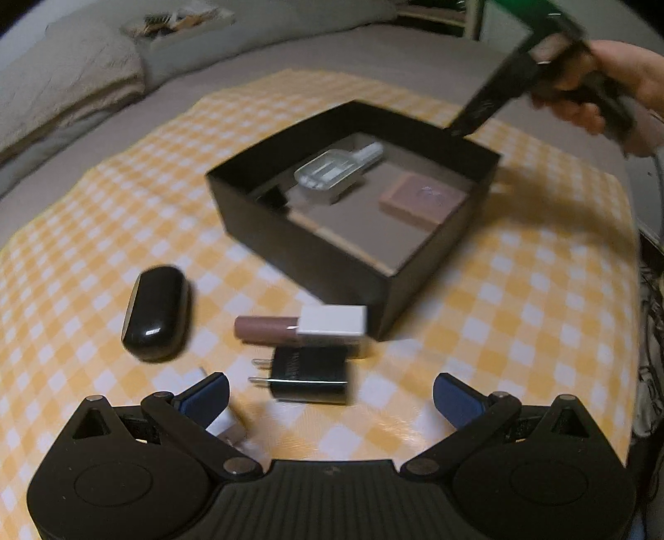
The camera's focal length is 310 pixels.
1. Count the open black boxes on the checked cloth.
Just one.
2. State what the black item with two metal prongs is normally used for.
It is plugged into a power outlet to charge or power devices.
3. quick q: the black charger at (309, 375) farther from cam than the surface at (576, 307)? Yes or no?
No.
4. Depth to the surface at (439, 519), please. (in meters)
0.044
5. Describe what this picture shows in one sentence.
A gripper's two black jaws reach over a yellow and white checked cloth holding a black open box and several small items, while a hand holds a black device at the upper right.
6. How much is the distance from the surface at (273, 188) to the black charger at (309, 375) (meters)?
0.168
